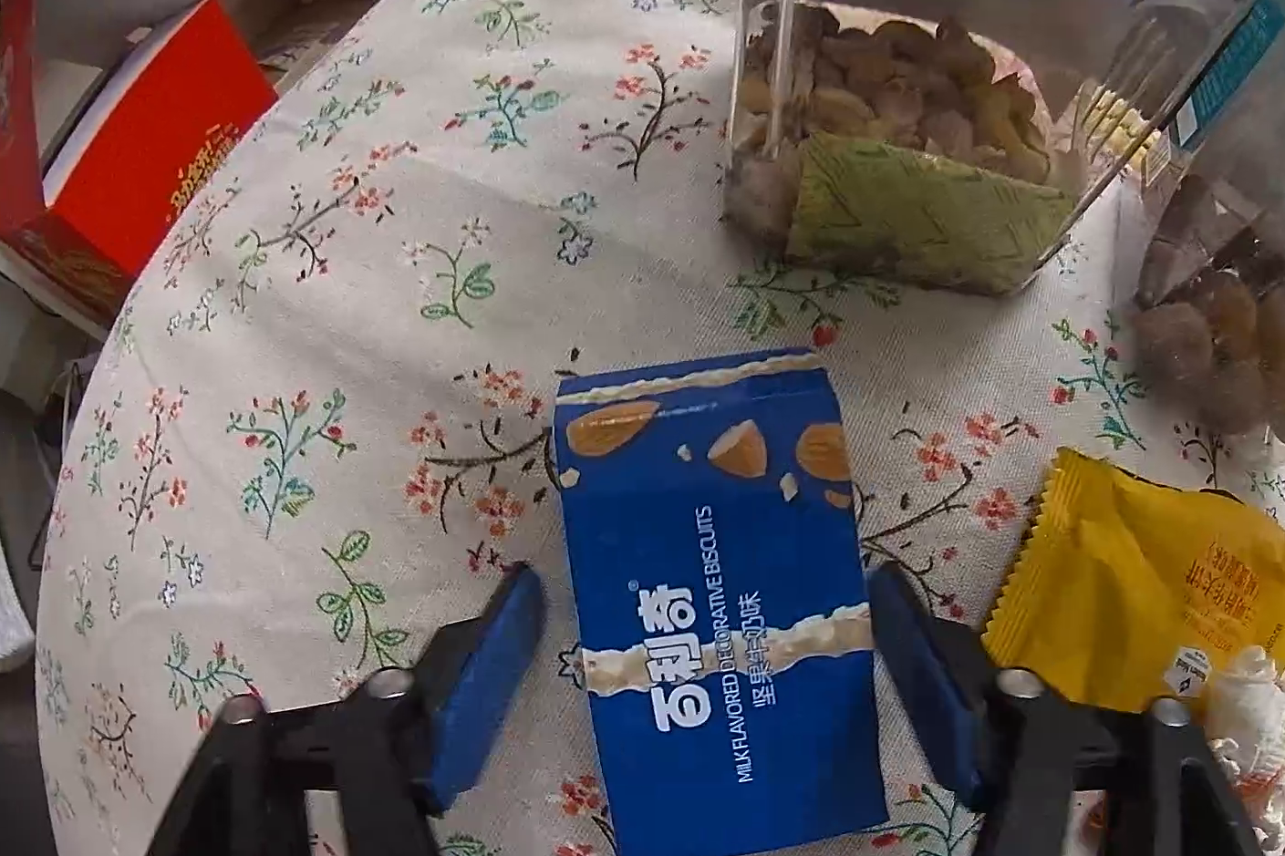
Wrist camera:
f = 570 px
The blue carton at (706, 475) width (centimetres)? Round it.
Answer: around 5 centimetres
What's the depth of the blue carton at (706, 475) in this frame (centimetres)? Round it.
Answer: around 10 centimetres
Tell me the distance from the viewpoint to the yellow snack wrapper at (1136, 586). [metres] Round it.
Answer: around 0.10 metres
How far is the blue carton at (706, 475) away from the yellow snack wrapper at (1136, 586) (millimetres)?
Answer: around 106 millimetres
